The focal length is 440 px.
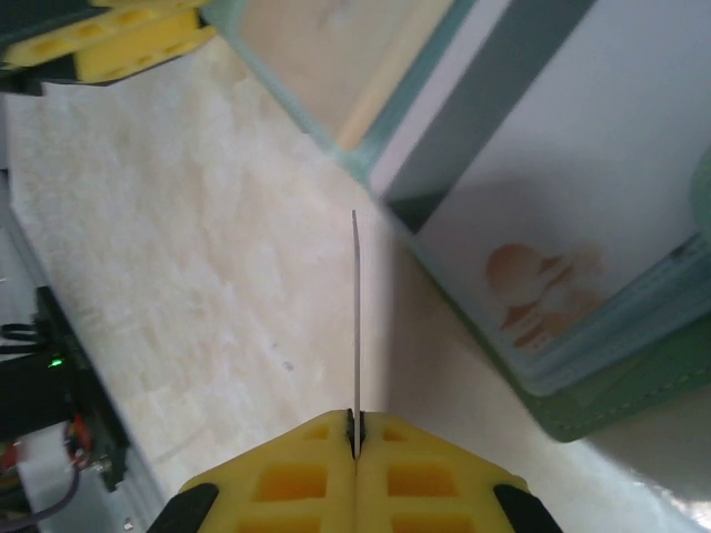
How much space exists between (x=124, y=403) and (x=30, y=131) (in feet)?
0.811

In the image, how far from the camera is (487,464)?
69mm

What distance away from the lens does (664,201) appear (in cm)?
7.4

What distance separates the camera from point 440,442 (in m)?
0.076

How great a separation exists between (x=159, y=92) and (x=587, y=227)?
0.194m

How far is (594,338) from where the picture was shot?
0.279 feet

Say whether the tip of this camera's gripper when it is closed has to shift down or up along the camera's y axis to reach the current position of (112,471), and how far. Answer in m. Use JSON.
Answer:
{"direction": "down", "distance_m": 0.118}

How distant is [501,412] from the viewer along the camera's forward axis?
10.6 centimetres

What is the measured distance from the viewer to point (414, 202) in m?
0.105

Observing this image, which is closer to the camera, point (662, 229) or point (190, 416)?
point (662, 229)

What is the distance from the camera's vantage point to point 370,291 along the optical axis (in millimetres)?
130

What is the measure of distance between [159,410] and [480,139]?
253 millimetres

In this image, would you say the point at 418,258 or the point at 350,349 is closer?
the point at 418,258

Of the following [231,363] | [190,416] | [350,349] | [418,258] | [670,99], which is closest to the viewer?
[670,99]

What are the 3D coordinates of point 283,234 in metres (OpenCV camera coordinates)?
(-0.025, -0.013, 0.154)

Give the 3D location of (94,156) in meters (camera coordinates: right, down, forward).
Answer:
(-0.164, -0.072, 0.272)

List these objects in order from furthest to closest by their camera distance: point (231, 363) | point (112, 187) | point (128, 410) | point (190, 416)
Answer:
point (128, 410), point (112, 187), point (190, 416), point (231, 363)

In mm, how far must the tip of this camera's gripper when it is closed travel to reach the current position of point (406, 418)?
38

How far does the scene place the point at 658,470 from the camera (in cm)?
8.5

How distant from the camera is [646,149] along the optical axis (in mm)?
74

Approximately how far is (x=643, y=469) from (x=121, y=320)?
28.9 cm

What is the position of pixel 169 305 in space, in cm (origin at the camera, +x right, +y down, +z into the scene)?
(-9.8, 1.8, 22.9)

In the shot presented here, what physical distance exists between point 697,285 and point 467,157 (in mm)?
48

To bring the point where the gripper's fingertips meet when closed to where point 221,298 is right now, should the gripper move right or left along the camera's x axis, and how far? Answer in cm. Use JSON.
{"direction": "left", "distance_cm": 5.9}

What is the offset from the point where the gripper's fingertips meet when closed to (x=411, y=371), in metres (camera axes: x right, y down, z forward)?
(0.015, -0.007, 0.031)

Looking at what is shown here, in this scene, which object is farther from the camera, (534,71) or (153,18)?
(153,18)
